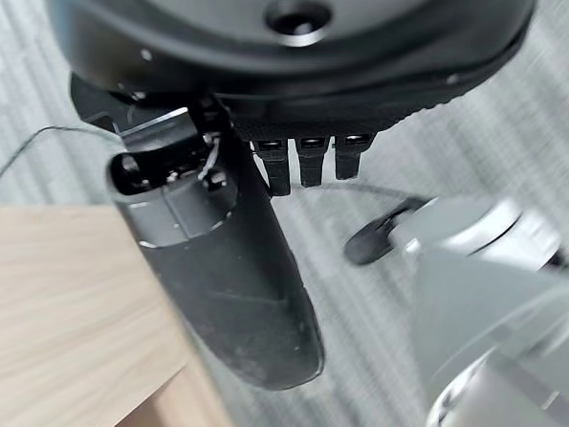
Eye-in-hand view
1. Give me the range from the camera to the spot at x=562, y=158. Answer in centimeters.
The camera is 50.0 centimeters from the spot at x=562, y=158.
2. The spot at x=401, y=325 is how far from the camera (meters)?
The camera is 0.565 meters from the spot at x=401, y=325.
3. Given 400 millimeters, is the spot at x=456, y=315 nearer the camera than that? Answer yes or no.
Yes
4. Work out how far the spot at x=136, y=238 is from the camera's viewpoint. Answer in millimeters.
I'd estimate 73 millimeters.
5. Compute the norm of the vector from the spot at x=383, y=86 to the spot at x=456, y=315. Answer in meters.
Somewhere around 0.174 meters.
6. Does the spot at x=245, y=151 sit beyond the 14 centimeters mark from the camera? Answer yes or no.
No
